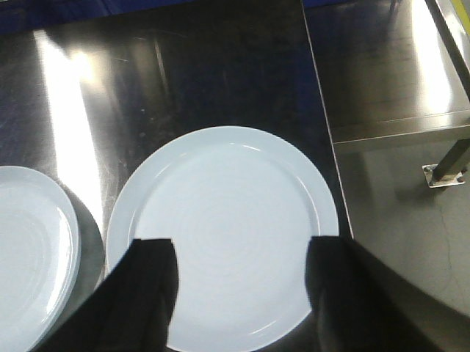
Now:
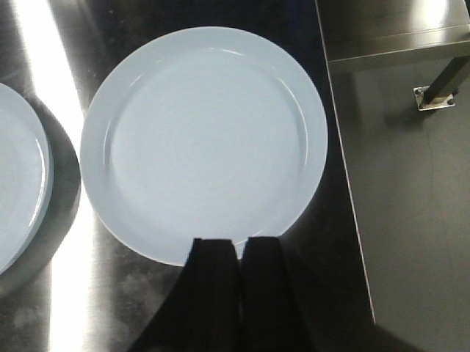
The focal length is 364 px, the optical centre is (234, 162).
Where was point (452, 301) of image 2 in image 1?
out of view
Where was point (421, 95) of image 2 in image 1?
[430, 173]
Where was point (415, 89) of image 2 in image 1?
[423, 167]
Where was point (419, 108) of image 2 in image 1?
[429, 185]
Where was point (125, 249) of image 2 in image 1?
hidden
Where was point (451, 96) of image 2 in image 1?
[460, 174]
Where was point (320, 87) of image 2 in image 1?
[330, 181]
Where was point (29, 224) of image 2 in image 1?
[54, 307]
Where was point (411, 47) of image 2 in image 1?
[416, 130]
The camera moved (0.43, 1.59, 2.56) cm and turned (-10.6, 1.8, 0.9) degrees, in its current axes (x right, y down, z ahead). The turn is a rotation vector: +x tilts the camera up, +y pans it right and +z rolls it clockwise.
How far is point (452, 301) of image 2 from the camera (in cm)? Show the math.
In image 1: out of view, so can't triangulate
Depth ≈ 94.0 cm
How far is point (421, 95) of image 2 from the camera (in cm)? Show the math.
In image 1: (430, 173)
Lens distortion: small
With the camera's turn undone = (430, 173) rotated by (10.6, -1.8, -0.9) degrees = (417, 103)
Shift in y = 103 - 95 = 8 px, too small to triangulate
Depth ≈ 104.1 cm
